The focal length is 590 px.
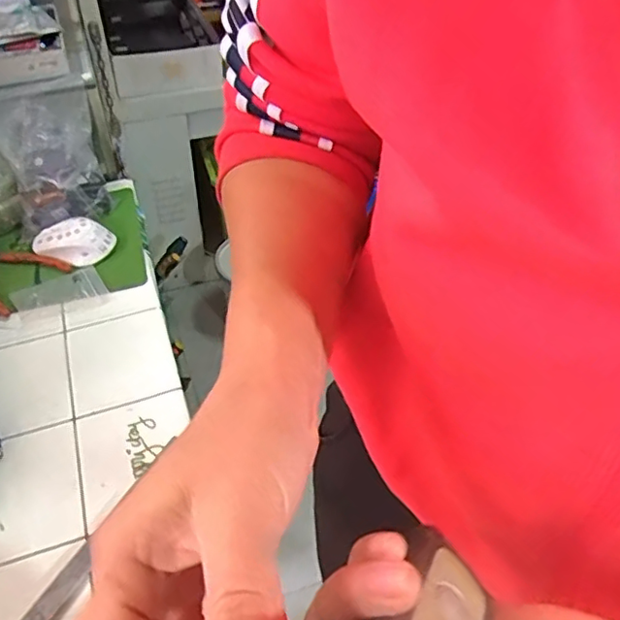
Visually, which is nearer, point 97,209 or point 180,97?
point 97,209

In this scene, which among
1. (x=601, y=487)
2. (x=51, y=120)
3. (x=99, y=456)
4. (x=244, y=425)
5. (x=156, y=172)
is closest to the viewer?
(x=244, y=425)

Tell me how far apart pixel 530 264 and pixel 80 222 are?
0.610 metres

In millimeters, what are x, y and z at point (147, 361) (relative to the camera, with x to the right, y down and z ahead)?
(-166, 52, 590)

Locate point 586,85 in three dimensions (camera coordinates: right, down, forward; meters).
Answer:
(0.065, -0.053, 0.141)

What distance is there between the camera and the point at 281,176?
0.288 meters

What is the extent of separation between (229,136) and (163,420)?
1.020 ft

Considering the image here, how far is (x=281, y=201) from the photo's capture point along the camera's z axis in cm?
28.0

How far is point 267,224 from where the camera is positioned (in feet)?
0.898

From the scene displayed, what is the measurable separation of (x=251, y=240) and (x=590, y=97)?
0.520 feet

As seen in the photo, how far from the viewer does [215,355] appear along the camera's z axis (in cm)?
153.3

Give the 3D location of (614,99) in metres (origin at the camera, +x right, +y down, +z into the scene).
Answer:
(0.070, -0.049, 0.139)

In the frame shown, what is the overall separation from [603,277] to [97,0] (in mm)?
1223

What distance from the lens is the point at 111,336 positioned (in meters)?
0.612

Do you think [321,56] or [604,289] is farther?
[321,56]

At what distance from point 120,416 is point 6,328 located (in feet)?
0.598

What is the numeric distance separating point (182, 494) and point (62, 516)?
1.220ft

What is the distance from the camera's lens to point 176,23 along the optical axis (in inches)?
53.51

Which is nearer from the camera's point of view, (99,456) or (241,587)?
(241,587)

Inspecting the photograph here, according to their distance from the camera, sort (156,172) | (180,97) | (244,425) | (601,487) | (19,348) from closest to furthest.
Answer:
(244,425) → (601,487) → (19,348) → (180,97) → (156,172)

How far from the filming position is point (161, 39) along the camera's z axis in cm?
133.3

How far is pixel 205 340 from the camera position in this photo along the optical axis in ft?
5.085

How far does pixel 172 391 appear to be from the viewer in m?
0.564
